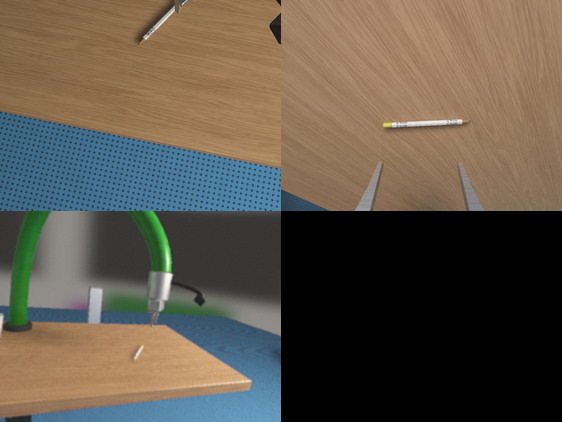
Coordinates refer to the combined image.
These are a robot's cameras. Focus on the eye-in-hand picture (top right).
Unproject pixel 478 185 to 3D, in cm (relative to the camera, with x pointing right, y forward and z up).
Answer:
(12.5, 33.4, -17.4)

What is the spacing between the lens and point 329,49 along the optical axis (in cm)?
17.1

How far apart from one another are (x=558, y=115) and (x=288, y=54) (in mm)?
370

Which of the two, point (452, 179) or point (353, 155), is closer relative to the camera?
point (353, 155)

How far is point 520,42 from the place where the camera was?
17.4cm

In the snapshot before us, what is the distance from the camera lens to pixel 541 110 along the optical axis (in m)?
0.228

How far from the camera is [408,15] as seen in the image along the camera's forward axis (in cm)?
15.6

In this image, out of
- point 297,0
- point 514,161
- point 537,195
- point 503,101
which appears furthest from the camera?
point 537,195

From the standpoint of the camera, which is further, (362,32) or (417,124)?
(417,124)

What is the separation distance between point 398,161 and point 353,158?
79 mm

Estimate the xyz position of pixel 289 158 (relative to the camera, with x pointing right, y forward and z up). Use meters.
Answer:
(-0.228, 0.266, -0.092)

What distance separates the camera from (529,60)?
186 mm

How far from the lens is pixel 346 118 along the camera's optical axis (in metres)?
0.224

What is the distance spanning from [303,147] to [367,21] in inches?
8.96

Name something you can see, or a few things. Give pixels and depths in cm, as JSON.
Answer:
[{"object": "pencil", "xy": [425, 123], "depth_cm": 22.6}]

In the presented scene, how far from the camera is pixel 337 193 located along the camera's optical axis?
332 mm

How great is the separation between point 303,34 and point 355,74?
6.3cm

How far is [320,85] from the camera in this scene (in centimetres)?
19.4
